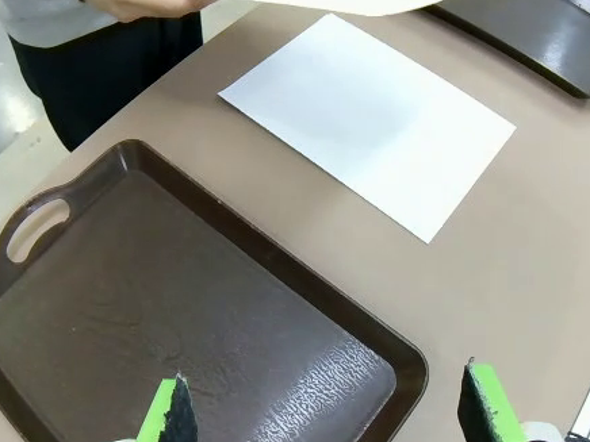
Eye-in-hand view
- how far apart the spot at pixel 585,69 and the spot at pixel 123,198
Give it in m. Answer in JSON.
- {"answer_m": 0.652}
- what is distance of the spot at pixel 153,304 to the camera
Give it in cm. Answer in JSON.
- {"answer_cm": 43.6}
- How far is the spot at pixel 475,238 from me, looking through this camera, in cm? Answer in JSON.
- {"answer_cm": 48.1}
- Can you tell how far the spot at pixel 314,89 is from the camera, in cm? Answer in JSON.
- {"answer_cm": 57.0}
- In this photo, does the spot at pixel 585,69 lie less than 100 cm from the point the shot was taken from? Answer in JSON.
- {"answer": true}
